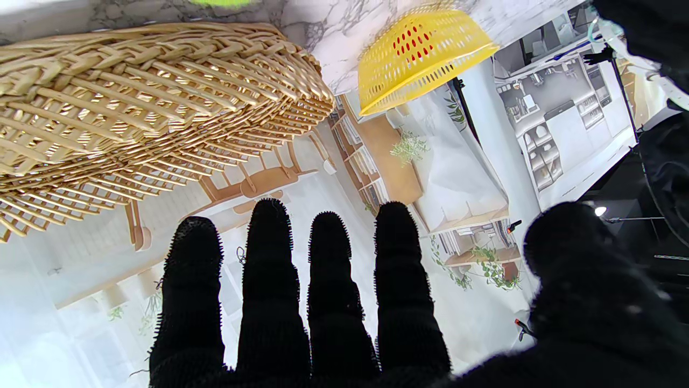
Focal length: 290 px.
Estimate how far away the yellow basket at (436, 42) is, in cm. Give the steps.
Physical span ≈ 15.1 cm
Edge pixels: (359, 87), (472, 21)
Span in pixels = sqrt((472 - 359)^2 + (87 - 21)^2) = 131 px
Distance = focal length * physical span / span in pixels = 290 * 15.1 / 131 = 33.4 cm
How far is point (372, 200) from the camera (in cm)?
101.8
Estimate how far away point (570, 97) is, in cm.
265.4
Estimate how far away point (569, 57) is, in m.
2.790
